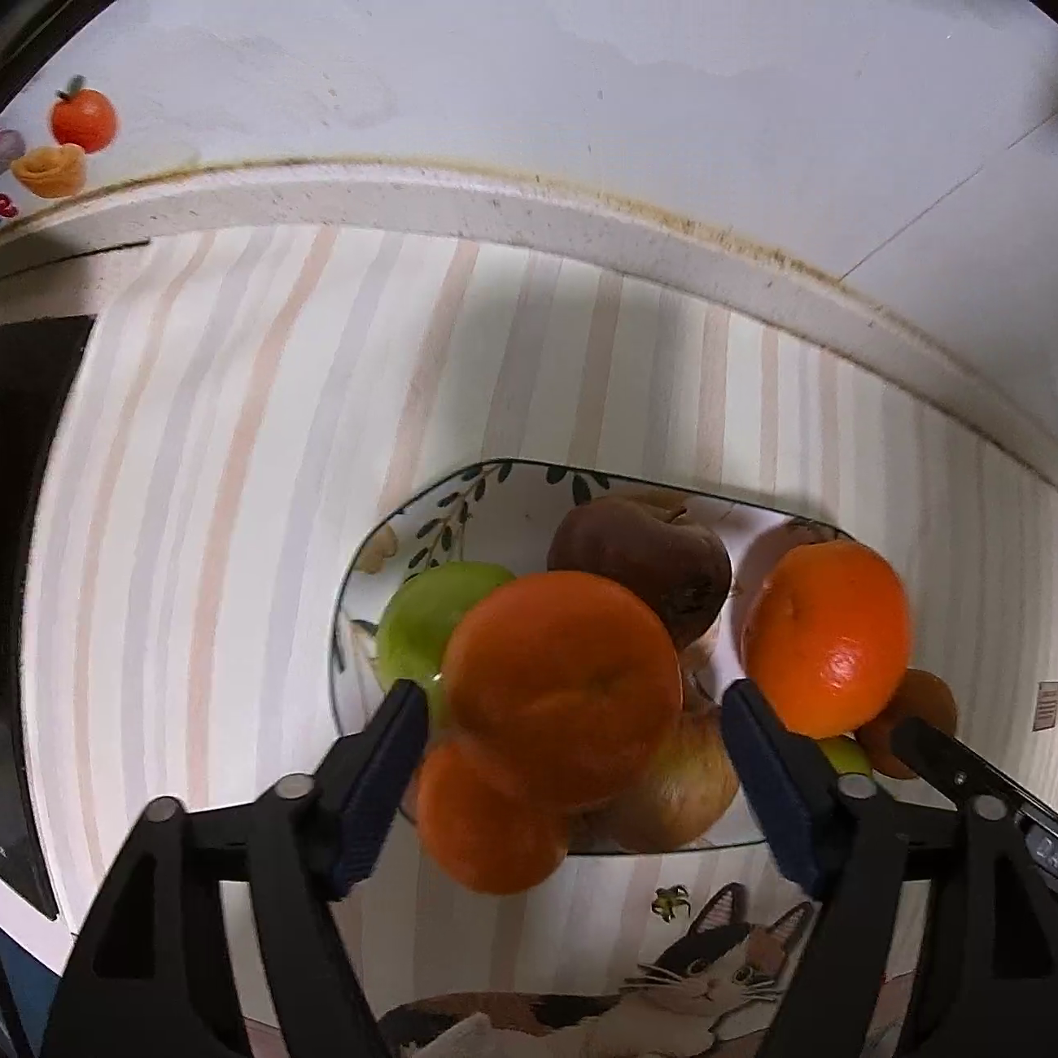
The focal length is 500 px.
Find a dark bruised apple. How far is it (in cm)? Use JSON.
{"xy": [640, 570], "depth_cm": 15.2}
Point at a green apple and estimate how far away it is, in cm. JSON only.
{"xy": [426, 618], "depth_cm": 15.4}
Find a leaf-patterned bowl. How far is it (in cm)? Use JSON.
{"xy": [438, 512], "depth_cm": 18.7}
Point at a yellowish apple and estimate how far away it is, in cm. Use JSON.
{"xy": [687, 781], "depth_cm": 15.4}
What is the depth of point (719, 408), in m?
0.24
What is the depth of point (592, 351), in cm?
23.3
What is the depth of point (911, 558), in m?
0.27
